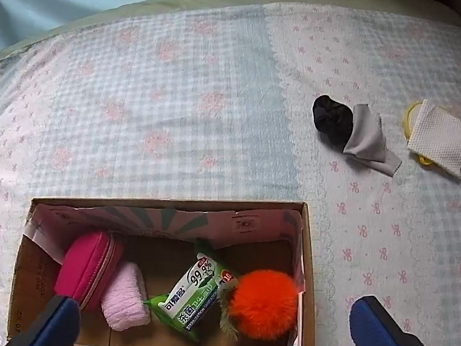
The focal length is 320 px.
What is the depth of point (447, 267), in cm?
33.6
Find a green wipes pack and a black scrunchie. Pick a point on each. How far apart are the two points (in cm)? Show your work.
Green wipes pack: at (194, 293), depth ≈ 33.7 cm
Black scrunchie: at (332, 115), depth ≈ 40.4 cm
Gap in the image plane ≈ 28.5 cm
Depth gap = 40.4 - 33.7 = 6.7 cm
Straight-line distance = √(gap in the image plane² + depth gap²) = √(28.5² + 6.7²) = 29.3 cm
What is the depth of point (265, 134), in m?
0.454
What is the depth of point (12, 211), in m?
0.476
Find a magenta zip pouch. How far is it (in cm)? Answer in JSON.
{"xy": [87, 269], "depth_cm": 34.3}
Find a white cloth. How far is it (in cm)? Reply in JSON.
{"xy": [442, 138], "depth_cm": 38.1}
